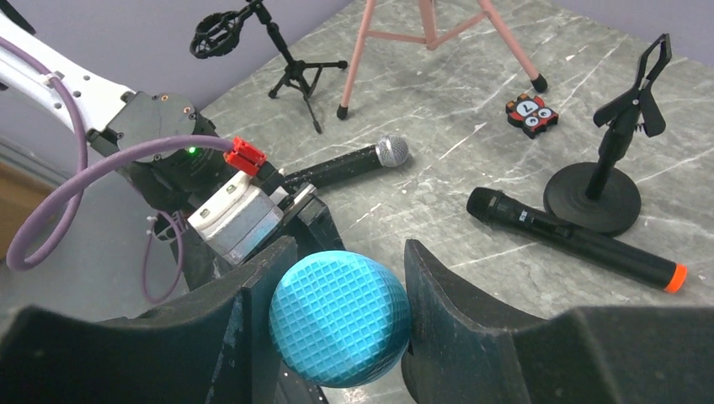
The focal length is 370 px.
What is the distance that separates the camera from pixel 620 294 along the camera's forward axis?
16.46 inches

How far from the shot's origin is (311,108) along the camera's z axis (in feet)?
2.407

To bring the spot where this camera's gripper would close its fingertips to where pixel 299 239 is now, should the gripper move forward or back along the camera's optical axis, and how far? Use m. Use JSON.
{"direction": "forward", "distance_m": 0.131}

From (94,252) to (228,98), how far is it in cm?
42.2

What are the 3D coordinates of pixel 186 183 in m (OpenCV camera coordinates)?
(-0.133, -0.012, 0.274)

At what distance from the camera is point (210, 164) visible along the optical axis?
0.274m

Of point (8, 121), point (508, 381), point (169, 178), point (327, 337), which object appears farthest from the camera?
point (8, 121)

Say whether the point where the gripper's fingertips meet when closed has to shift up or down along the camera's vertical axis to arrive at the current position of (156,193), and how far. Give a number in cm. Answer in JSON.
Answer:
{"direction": "up", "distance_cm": 2.5}

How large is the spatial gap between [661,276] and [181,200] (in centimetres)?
50.1

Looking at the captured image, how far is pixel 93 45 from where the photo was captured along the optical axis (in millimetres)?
690

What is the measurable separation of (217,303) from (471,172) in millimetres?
517

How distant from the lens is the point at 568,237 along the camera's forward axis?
433 millimetres

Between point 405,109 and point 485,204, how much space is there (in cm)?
26.3

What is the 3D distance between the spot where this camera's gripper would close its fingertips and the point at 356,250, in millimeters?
404

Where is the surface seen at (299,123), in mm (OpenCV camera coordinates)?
(-127, -153, 724)

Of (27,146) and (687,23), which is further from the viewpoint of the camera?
(27,146)

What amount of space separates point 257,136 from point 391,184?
0.323 metres

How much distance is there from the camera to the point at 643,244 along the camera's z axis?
0.435 m

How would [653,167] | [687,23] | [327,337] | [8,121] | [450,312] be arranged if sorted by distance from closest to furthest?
[450,312], [327,337], [653,167], [687,23], [8,121]

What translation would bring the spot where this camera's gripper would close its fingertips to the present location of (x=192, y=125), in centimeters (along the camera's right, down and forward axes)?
(-11.3, -7.0, 10.3)

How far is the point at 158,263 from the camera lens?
652 millimetres

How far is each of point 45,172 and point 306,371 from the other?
956 millimetres

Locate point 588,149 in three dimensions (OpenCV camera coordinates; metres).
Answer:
(0.320, -0.072, 0.514)

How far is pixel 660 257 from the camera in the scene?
0.399 meters

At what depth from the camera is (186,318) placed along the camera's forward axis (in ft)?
0.223

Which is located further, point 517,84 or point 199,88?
point 199,88

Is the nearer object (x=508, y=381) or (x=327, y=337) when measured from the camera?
(x=508, y=381)
